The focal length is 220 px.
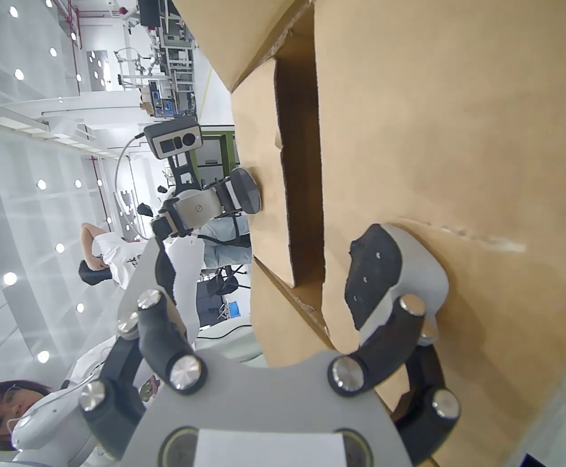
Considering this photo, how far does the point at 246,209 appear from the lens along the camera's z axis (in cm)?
27.4

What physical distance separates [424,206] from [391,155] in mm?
26

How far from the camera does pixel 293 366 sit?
62 millimetres

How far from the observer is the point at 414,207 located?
90 mm

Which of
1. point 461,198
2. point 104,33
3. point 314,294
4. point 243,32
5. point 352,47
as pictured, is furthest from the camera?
point 104,33

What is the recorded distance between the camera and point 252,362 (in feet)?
2.31

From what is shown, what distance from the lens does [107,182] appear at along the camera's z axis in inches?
226.58

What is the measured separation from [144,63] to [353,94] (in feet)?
20.74

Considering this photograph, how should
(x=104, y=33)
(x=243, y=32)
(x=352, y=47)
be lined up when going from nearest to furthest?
(x=352, y=47)
(x=243, y=32)
(x=104, y=33)

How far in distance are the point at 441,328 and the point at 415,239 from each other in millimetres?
39

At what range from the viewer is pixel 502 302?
0.225ft

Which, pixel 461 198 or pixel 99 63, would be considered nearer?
pixel 461 198

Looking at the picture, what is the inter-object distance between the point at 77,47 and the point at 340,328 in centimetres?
760.6

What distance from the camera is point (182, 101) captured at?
15.125ft

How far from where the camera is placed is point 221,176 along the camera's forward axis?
5.805ft

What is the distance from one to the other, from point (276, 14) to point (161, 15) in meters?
4.67

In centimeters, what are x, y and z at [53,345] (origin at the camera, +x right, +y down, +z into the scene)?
(-442.4, 217.2, 366.7)

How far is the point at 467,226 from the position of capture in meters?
0.07

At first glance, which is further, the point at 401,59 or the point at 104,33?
the point at 104,33

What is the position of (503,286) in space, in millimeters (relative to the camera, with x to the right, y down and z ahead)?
(73, 18, 68)

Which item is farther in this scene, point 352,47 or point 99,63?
point 99,63

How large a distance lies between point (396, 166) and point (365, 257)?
0.04 metres

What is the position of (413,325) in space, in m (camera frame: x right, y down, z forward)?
(0.041, 0.029, 0.068)
